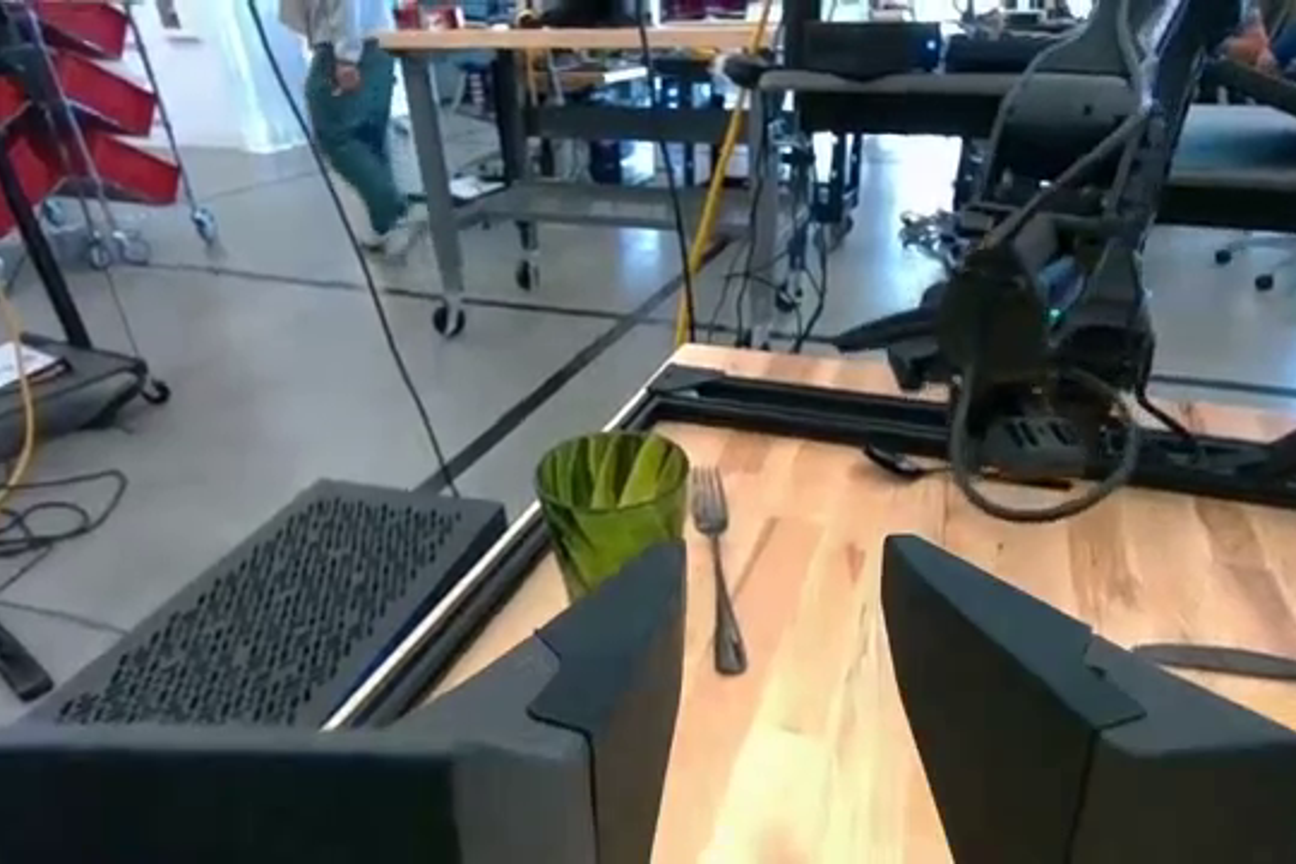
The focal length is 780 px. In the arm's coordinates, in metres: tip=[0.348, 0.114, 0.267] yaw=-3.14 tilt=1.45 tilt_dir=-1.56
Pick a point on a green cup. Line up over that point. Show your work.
Green cup: pixel (610, 478)
Going straight down, the gripper lands: below the image
Error right in the image ~ -0.086 m
Error up in the image ~ 0.339 m
Image right, in the arm's axes = (cos(yaw), sin(yaw)) = (cos(-3.14), sin(-3.14)) = (-1.000, -0.002)
Image up, in the arm's axes = (-sin(yaw), cos(yaw)) = (0.002, -1.000)
Move = error right * image right + error up * image up = -0.086 * (-1.000, -0.002) + 0.339 * (0.002, -1.000) = (0.087, -0.339) m
Goal = tip + move = (0.348, 0.114) + (0.087, -0.339) = (0.435, -0.225) m
Length of the move = sqrt(0.087**2 + (-0.339)**2) = 0.350 m
Lined up before the move (within 0.02 m)? 0.350 >= 0.02, so no
